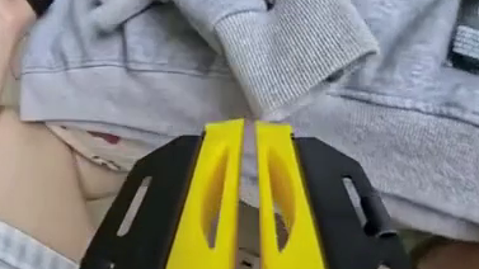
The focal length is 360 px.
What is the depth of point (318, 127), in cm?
26.8
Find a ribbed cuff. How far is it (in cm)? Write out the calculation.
Location: (310, 34)
Endpoints: (236, 79), (350, 0)
Apparent size = √((350 - 236)² + (79 - 0)²) = 139 px
True size ≈ 9.9 cm
Distance from the camera = focal length · true size / apparent size = 360 · 9.9 / 139 = 25.6 cm
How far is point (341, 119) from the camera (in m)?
0.259
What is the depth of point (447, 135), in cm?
22.1
